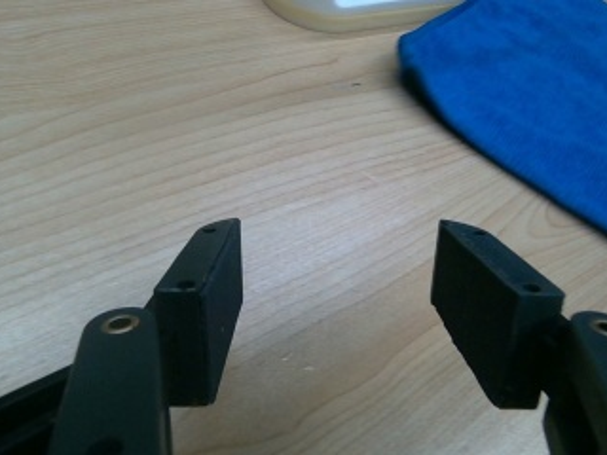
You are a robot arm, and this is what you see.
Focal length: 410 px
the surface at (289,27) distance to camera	22.9 cm
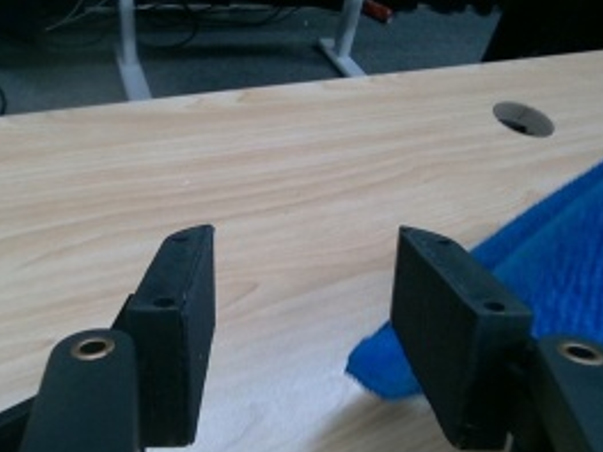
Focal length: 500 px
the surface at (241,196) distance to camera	29.7 cm
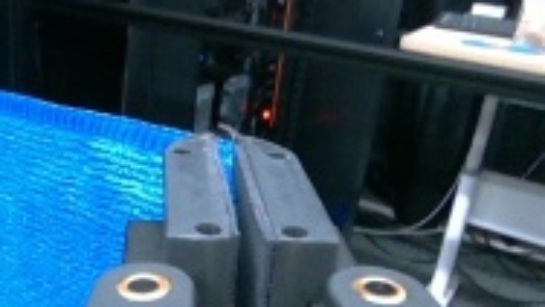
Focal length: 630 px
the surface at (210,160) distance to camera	10.3 cm
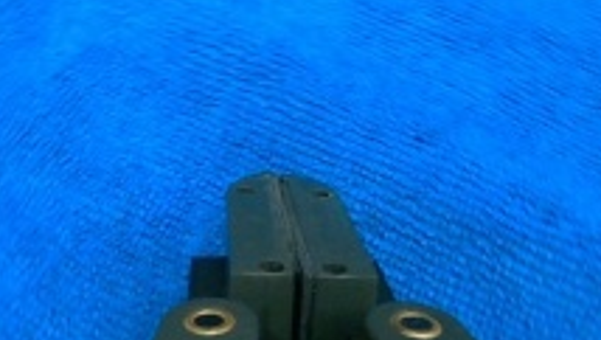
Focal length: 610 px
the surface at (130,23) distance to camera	13.2 cm
